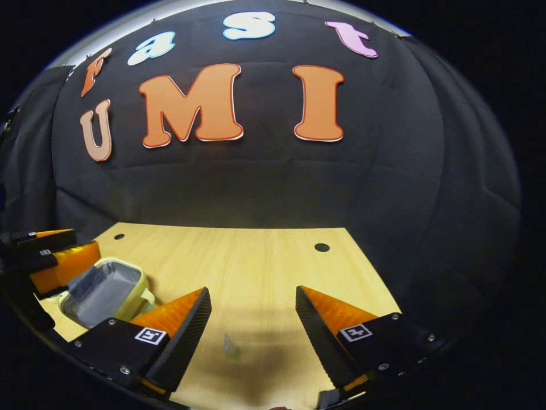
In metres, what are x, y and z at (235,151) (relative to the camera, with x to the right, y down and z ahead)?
(-0.116, -0.195, 0.547)

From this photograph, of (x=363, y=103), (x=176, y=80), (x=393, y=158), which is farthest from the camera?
(x=393, y=158)

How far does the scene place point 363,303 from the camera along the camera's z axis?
34.9 centimetres

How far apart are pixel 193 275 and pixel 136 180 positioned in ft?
1.565

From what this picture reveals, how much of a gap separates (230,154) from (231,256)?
371mm

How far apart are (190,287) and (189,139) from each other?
0.503 meters

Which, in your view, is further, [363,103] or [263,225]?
[263,225]

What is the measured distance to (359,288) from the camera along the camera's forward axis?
15.94 inches

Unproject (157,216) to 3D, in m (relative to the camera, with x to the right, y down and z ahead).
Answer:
(-0.489, 0.054, 0.661)

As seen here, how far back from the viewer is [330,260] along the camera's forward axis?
0.534 meters

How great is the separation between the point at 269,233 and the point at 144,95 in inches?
29.33

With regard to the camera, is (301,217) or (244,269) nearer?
(244,269)

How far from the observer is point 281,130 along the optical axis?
0.522m

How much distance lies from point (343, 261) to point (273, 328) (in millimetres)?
330

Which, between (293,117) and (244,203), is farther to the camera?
(244,203)

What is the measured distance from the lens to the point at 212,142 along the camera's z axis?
0.523 meters

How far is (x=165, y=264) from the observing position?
46.3 cm

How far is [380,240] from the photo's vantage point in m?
0.702

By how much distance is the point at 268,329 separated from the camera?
0.295 meters

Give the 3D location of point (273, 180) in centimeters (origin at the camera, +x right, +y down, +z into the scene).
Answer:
(0.2, -9.5, 61.1)

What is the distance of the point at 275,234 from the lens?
677mm

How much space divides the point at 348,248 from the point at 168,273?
596 millimetres

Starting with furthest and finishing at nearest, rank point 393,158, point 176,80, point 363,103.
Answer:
point 393,158
point 363,103
point 176,80
